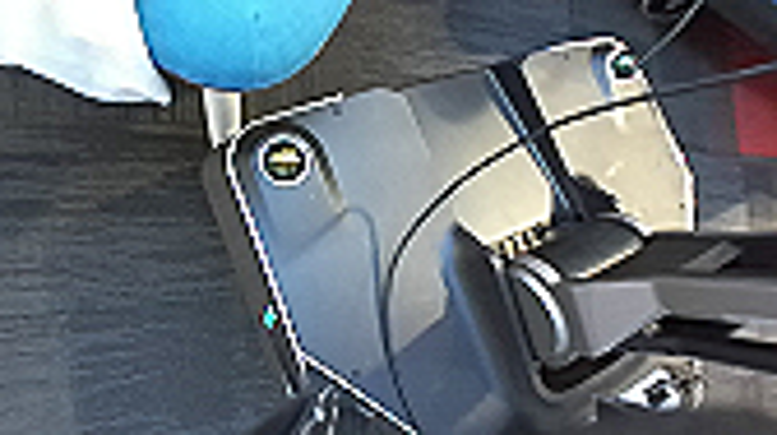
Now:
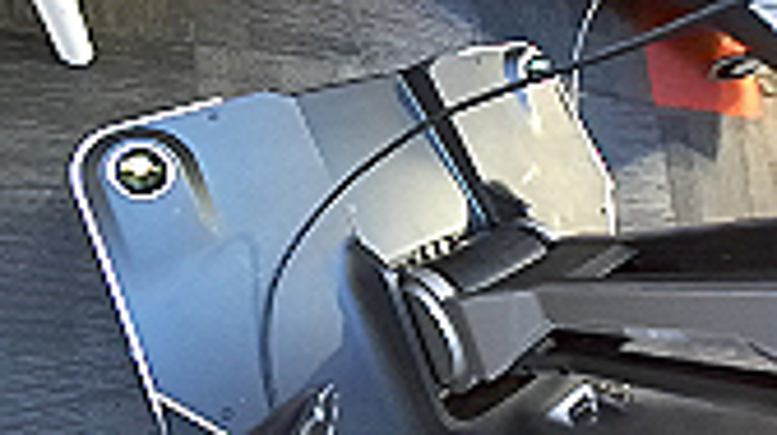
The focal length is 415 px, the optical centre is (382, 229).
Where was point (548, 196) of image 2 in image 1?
[630, 191]
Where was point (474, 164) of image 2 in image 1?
[561, 157]
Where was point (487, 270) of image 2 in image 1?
[588, 259]
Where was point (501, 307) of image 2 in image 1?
[615, 294]
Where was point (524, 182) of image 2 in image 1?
[608, 177]
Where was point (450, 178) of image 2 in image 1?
[538, 171]
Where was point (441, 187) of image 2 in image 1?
[529, 179]
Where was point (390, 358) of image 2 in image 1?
[490, 333]
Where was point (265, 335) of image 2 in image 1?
[385, 307]
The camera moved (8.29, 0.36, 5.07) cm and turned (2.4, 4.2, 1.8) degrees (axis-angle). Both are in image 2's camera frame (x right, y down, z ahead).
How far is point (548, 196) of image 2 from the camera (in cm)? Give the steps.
Same point in image 1: (630, 191)
Lens distortion: small
With the camera's turn undone = (630, 191) rotated by (-2.4, -4.2, -1.8) degrees = (589, 203)
Parallax in x = 589 − 548 = 41 px
Pixels from centre = 589 − 382 = 207 px
Depth = (focal length × move right − pixels from centre × move ahead) ÷ parallax = (415 × 8.29 − 207 × 5.07) ÷ 41 = (3440.35 − 1049.49) ÷ 41 = 2390.86 ÷ 41 = 58.3 cm
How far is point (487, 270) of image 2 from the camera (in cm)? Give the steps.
Same point in image 1: (588, 259)
Lens distortion: small
With the camera's turn undone = (588, 259) rotated by (-2.4, -4.2, -1.8) degrees = (553, 269)
Parallax in x = 553 − 487 = 66 px
Pixels from centre = 553 − 382 = 171 px
Depth = (focal length × move right − pixels from centre × move ahead) ÷ parallax = (415 × 8.29 − 171 × 5.07) ÷ 66 = (3440.35 − 866.97) ÷ 66 = 2573.38 ÷ 66 = 39.0 cm
